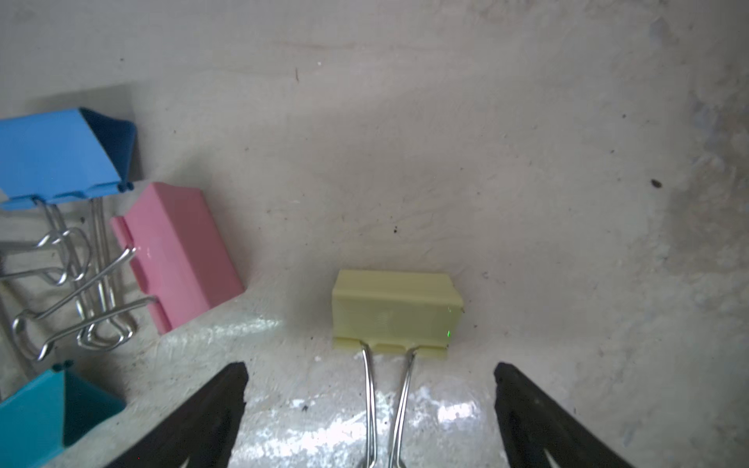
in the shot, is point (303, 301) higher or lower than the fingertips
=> higher
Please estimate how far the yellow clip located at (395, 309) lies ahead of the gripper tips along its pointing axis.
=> 0.7 inches
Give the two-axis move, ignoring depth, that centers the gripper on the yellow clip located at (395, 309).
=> right by 0.4 inches, then up by 0.7 inches
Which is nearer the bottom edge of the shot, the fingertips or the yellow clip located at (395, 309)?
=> the fingertips
